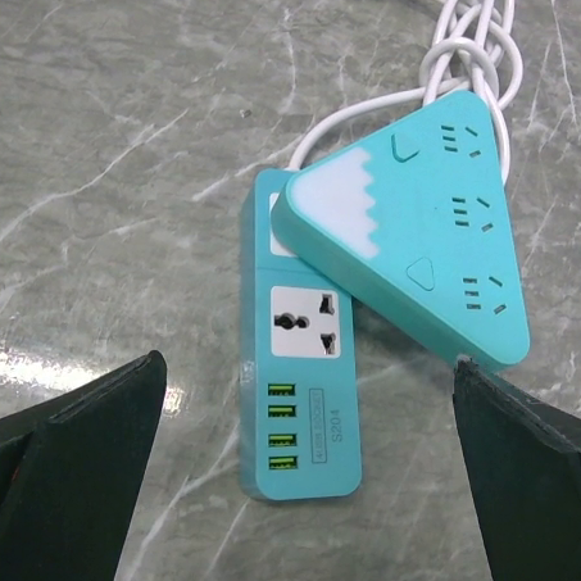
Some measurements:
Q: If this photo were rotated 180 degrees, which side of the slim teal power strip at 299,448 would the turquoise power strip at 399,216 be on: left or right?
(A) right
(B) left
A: (B)
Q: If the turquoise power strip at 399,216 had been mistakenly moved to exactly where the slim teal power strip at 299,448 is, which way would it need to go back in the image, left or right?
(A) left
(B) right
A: (B)
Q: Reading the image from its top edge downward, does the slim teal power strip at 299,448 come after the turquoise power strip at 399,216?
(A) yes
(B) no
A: (A)
